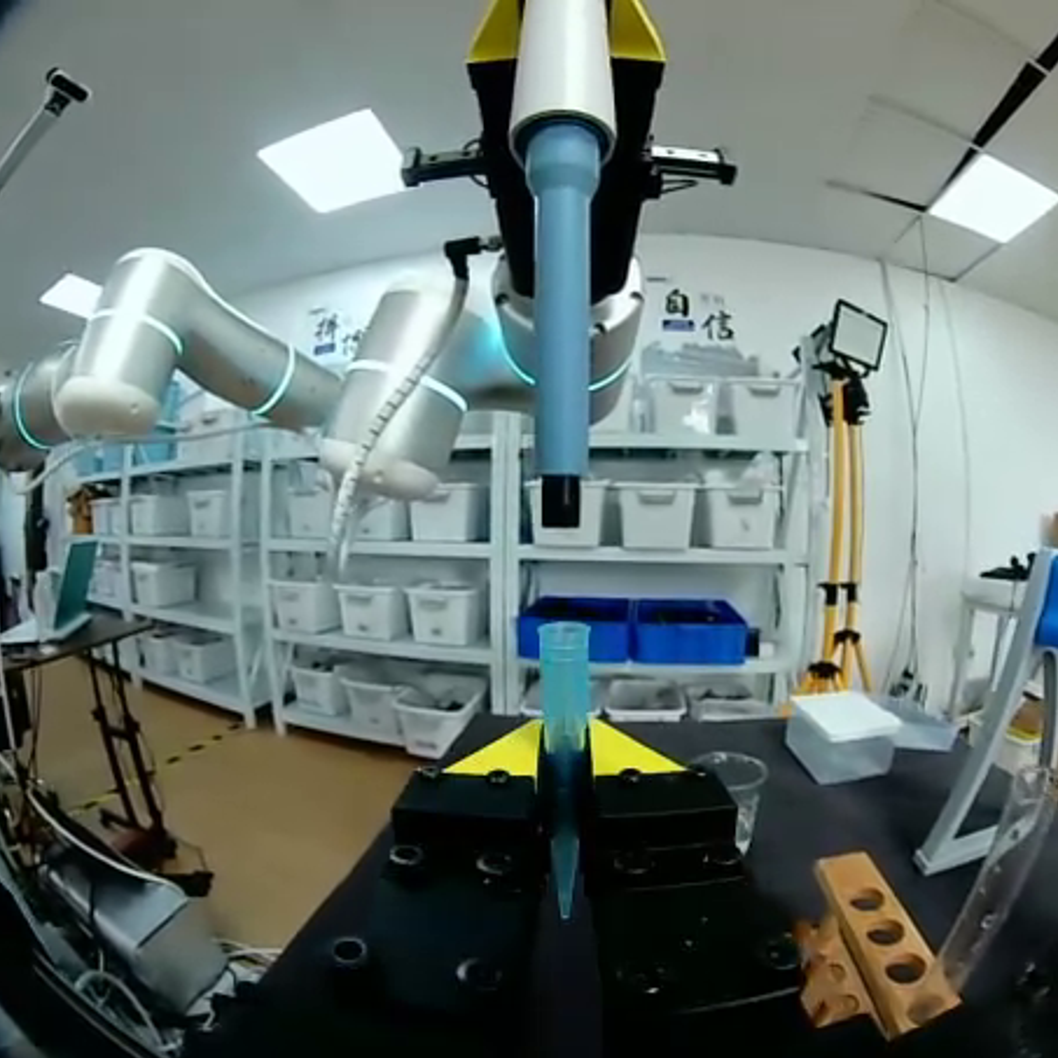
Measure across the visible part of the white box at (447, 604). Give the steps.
True size: about 24.8 cm
Edge pixels: (447, 582), (447, 643)
Size in the image = 643 - 582 = 61 px
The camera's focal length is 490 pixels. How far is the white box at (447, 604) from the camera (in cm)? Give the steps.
Distance = focal length * true size / size in the image = 490 * 24.8 / 61 = 199.2 cm
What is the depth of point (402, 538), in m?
2.007
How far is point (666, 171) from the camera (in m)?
0.171
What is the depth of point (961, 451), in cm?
209.6
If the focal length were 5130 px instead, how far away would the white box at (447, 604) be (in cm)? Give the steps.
Distance = focal length * true size / size in the image = 5130 * 24.8 / 61 = 2085.6 cm
